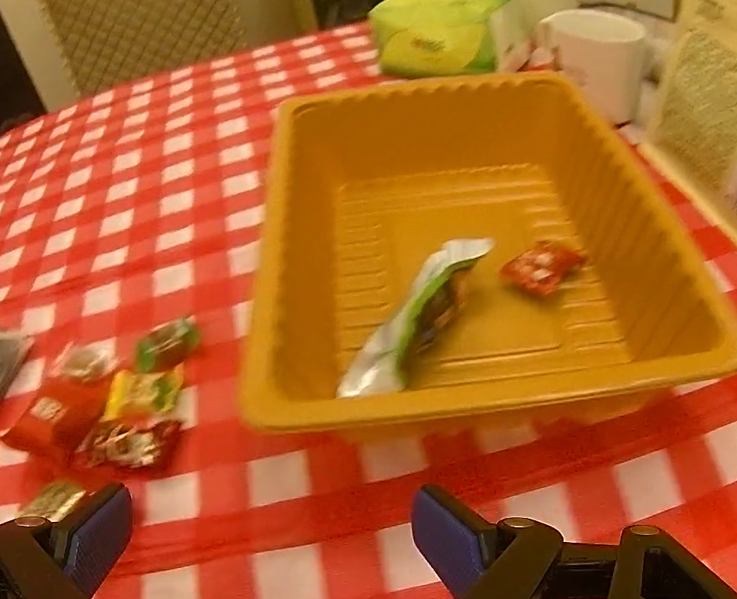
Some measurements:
| camera distance the green tissue pack at <436, 27> minus the orange tray at <683, 301> | 25.6 cm |
| measured depth of the white mug at <602, 58> | 41.0 cm |
| spatial distance the long silver-green packet at <417, 316> to the small red candy at <540, 267> | 8.7 cm |
